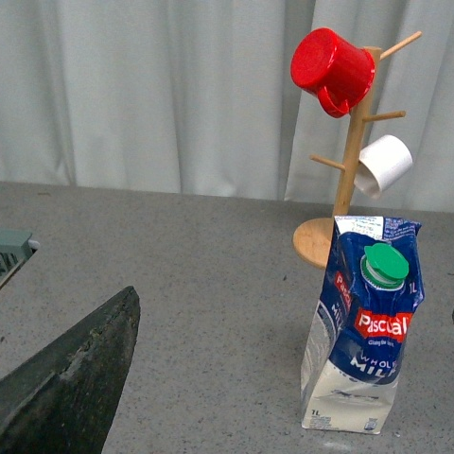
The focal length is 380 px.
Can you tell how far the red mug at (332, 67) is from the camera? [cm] 39.1 cm
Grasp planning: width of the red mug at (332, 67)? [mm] 93 mm
